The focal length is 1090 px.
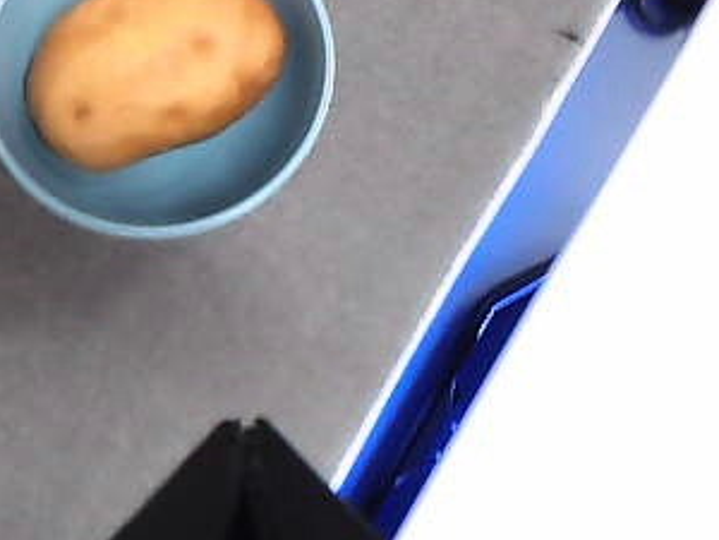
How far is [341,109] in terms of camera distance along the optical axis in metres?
0.412

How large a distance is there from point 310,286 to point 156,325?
0.191ft

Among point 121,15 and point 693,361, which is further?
point 693,361

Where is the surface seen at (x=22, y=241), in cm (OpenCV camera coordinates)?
(-12.6, -1.1, 39.9)

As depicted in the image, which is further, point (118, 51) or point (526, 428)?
point (526, 428)

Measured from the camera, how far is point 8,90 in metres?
0.367

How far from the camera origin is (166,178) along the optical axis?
399 millimetres

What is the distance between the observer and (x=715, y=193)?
0.403m

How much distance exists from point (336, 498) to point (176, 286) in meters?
0.297

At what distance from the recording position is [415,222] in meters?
0.404

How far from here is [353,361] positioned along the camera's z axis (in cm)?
39.4

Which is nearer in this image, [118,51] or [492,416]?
[118,51]

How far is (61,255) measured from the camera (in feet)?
1.307

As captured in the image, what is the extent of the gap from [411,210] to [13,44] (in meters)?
0.155

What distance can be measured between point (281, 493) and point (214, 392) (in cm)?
28.6

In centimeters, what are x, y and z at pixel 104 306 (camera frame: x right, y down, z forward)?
(-9.4, 1.3, 39.5)

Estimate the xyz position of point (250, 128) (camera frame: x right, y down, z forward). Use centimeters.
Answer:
(-4.0, -5.2, 39.6)

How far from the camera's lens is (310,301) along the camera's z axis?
1.305 ft

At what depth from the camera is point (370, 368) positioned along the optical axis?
1.290 feet

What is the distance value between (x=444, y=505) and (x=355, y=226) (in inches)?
4.08

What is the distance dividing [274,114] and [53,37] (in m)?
0.082
